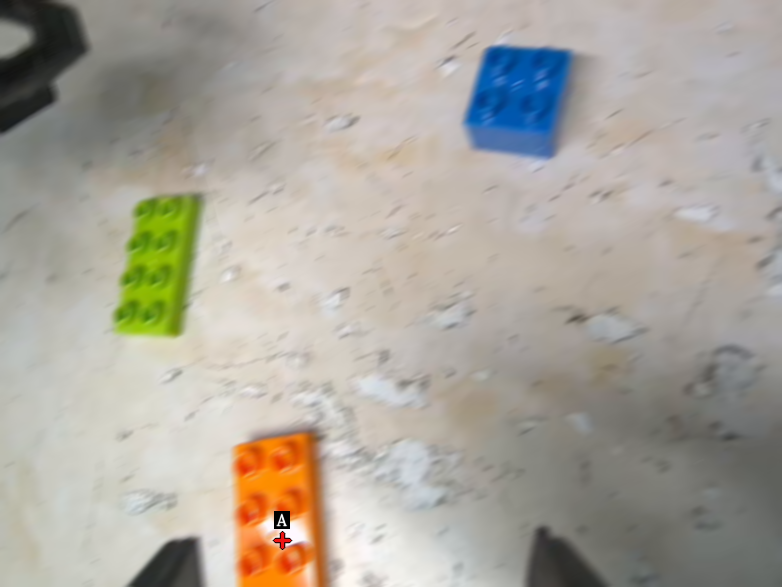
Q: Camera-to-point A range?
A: 0.189 m
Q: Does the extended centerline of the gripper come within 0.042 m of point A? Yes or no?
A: no
